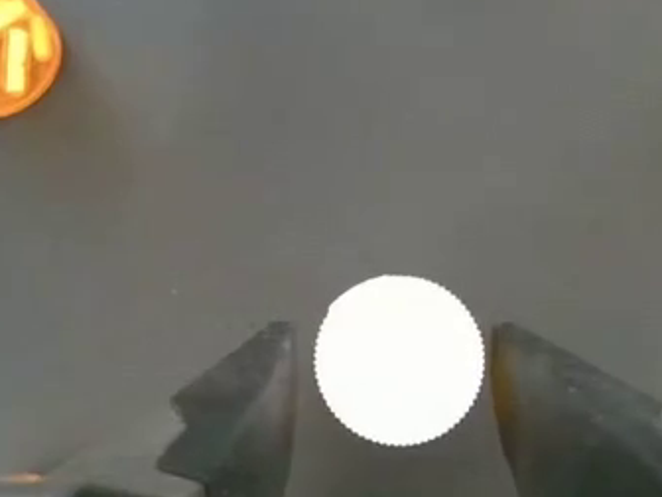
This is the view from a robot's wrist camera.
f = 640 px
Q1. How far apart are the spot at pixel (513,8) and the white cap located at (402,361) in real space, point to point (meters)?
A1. 0.126 m.

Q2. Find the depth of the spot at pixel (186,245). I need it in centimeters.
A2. 17.5 cm.

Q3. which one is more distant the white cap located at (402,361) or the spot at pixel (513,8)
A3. The spot at pixel (513,8).

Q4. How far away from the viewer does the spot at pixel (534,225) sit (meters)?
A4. 0.167 m.

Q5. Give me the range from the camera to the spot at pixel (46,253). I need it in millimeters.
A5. 178 mm.

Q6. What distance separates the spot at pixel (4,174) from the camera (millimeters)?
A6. 185 mm.

